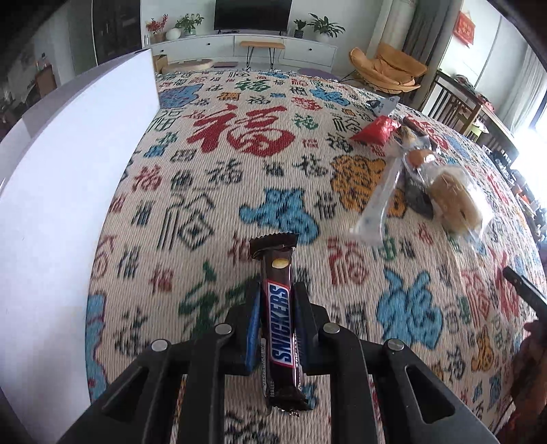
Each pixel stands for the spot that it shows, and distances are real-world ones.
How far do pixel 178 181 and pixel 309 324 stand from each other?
15.3cm

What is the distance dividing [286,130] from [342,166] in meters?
0.078

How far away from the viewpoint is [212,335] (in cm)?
7.0

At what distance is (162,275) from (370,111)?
0.390 metres

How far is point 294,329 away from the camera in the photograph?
91mm

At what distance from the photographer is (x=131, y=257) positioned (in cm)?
12.6

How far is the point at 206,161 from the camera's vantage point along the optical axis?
0.591 ft

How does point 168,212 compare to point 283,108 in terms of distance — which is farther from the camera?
point 283,108

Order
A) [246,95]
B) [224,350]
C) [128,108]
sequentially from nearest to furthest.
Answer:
1. [224,350]
2. [128,108]
3. [246,95]

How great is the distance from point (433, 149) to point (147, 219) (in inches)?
16.18

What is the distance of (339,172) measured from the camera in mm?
196

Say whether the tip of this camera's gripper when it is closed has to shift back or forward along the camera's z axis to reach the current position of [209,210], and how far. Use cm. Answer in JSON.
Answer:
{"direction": "forward", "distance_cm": 2.4}

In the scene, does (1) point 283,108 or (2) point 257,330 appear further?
(1) point 283,108

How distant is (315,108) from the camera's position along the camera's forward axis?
0.881 feet

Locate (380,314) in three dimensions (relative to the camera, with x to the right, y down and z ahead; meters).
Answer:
(0.074, 0.056, 0.129)

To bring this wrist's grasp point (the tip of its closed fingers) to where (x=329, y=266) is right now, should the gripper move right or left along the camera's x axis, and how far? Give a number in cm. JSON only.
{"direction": "right", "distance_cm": 3.7}

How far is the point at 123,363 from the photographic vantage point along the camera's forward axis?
8.9 cm

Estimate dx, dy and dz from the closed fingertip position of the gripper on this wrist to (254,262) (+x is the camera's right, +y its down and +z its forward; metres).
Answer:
(-0.014, -0.017, 0.008)

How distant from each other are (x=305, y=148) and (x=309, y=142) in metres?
0.014

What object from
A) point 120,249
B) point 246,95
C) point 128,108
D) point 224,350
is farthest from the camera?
point 246,95

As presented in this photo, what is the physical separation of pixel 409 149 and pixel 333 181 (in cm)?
13.0

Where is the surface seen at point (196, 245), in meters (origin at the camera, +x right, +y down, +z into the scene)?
(-0.055, 0.007, 0.139)

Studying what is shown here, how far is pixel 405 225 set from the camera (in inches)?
6.86

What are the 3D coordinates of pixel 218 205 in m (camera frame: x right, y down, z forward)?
(-0.045, -0.023, 0.158)

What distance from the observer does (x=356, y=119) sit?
27.2 centimetres

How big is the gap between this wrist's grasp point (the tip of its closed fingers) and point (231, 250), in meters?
0.040
